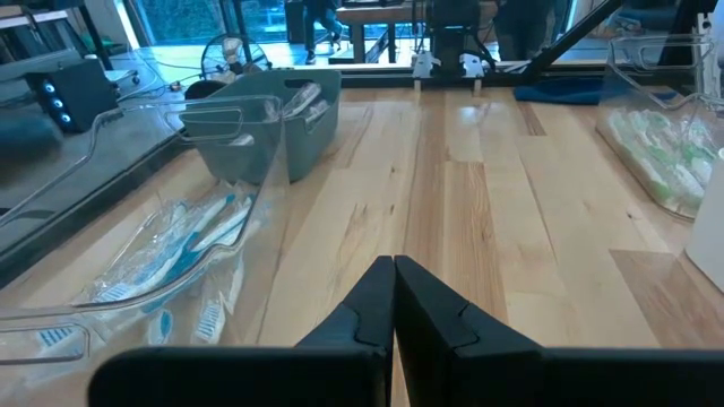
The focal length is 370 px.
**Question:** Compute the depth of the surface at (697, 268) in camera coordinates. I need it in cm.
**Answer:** Depth: 27.4 centimeters.

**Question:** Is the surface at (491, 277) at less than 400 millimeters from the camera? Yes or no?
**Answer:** Yes.

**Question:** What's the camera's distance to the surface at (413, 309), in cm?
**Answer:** Around 7.9 centimeters.

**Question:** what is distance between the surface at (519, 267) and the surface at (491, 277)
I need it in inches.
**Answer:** That's roughly 1.0 inches.

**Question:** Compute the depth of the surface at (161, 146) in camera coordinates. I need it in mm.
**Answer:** Maybe 491 millimeters.

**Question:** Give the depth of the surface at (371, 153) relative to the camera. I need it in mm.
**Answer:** The camera is 470 millimeters from the surface at (371, 153).

